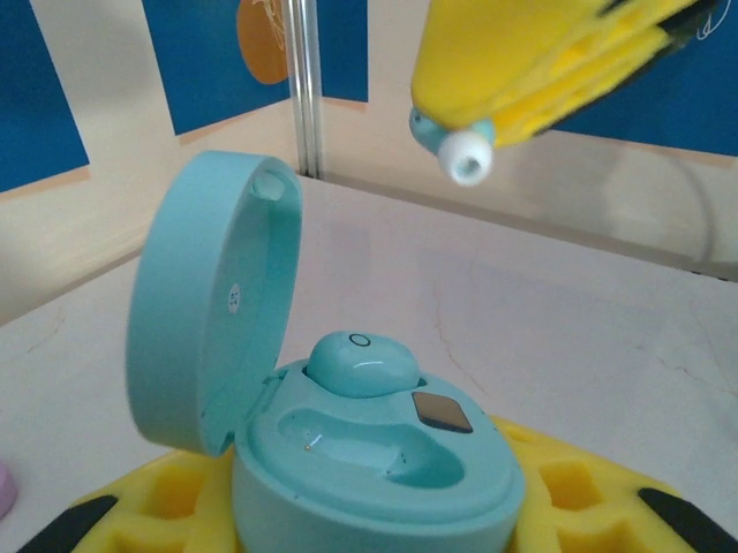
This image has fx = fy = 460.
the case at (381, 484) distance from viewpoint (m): 0.049
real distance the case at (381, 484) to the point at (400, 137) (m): 0.769
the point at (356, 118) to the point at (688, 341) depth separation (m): 0.343
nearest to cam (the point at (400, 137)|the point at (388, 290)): point at (388, 290)
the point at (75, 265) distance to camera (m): 0.558
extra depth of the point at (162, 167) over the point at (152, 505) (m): 0.561
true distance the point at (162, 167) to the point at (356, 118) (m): 0.342
